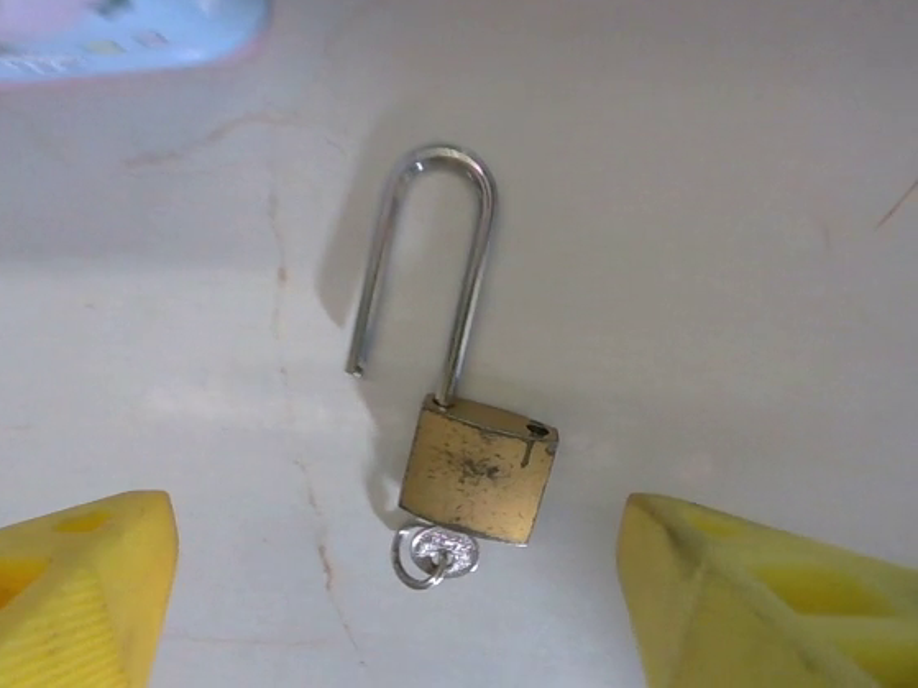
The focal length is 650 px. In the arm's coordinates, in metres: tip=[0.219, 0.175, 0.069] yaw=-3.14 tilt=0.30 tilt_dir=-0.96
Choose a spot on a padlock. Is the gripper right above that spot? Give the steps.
Padlock: pixel (478, 472)
Where the gripper would land: (435, 404)
Error right in the picture: about 0.010 m
Error up in the picture: about -0.013 m
Picture right, in the arm's axes = (cos(yaw), sin(yaw)) = (cos(-3.14), sin(-3.14)) = (-1.000, -0.002)
Picture up, in the arm's axes = (-sin(yaw), cos(yaw)) = (0.002, -1.000)
Move = error right * picture right + error up * picture up = 0.010 * (-1.000, -0.002) + (-0.013) * (0.002, -1.000) = (-0.010, 0.013) m
Goal = tip + move = (0.219, 0.175) + (-0.010, 0.013) = (0.209, 0.188) m
Length of the move = sqrt((-0.010)^2 + 0.013^2) = 0.016 m
Lined up (within 0.02 m)? 0.016 < 0.02, so yes
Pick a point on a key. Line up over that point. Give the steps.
Key: pixel (437, 552)
Where the gripper would land: (435, 404)
Error right in the picture: about 0.001 m
Error up in the picture: about -0.042 m
Picture right, in the arm's axes = (cos(yaw), sin(yaw)) = (cos(-3.14), sin(-3.14)) = (-1.000, -0.002)
Picture up, in the arm's axes = (-sin(yaw), cos(yaw)) = (0.002, -1.000)
Move = error right * picture right + error up * picture up = 0.001 * (-1.000, -0.002) + (-0.042) * (0.002, -1.000) = (-0.001, 0.042) m
Goal = tip + move = (0.219, 0.175) + (-0.001, 0.042) = (0.218, 0.217) m
Length of the move = sqrt((-0.001)^2 + 0.042^2) = 0.042 m
Lined up before the move (within 0.02 m)? 0.042 >= 0.02, so no
